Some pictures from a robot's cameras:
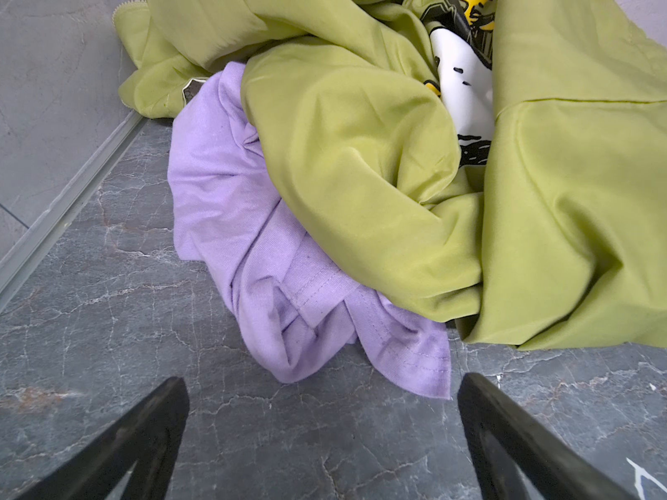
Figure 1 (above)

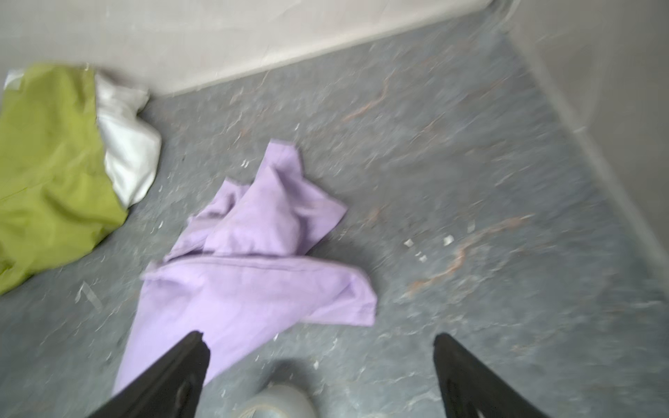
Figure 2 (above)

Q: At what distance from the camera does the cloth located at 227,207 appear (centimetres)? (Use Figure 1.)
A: 18.0 cm.
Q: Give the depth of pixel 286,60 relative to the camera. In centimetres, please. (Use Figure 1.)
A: 13.6 cm.
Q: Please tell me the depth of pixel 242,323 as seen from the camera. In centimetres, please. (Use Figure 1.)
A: 13.5 cm.
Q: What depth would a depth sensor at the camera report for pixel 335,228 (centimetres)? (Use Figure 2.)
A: 33.2 cm.
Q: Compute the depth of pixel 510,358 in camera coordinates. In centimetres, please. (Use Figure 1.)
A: 16.7 cm.
